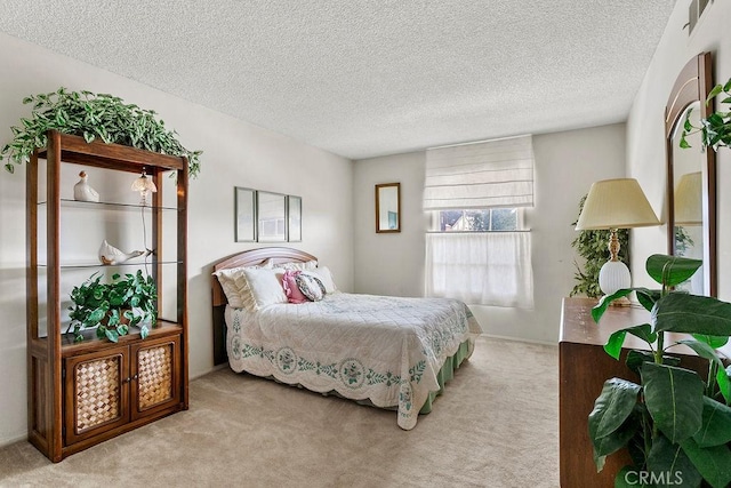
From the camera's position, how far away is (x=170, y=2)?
6.58ft

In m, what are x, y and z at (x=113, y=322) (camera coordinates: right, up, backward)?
(-1.65, -0.52, -2.37)

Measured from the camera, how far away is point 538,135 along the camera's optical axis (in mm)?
4504

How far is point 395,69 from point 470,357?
2969 millimetres

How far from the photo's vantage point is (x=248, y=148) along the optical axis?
4.00 metres

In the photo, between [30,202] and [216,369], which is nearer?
[30,202]

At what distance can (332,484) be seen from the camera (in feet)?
6.23

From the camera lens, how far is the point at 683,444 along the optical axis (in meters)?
0.91

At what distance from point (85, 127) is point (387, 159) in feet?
12.9

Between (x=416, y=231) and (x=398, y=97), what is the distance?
2.34 meters

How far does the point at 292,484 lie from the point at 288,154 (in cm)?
360

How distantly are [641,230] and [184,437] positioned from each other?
3.90m

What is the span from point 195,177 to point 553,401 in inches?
143

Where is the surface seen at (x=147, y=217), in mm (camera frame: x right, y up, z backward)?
(-1825, 220, -3037)

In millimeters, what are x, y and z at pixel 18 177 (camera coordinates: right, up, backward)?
(-2254, 431, -2354)

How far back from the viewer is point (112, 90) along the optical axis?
2.84 metres

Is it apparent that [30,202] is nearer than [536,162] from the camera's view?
Yes

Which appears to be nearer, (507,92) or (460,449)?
(460,449)

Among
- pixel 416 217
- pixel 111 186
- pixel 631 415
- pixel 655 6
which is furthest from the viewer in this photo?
pixel 416 217

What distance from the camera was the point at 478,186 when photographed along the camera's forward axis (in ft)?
15.6

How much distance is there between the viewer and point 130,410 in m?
2.43

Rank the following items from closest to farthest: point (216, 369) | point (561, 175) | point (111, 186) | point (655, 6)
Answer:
point (655, 6) < point (111, 186) < point (216, 369) < point (561, 175)

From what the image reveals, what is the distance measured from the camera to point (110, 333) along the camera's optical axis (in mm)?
2318
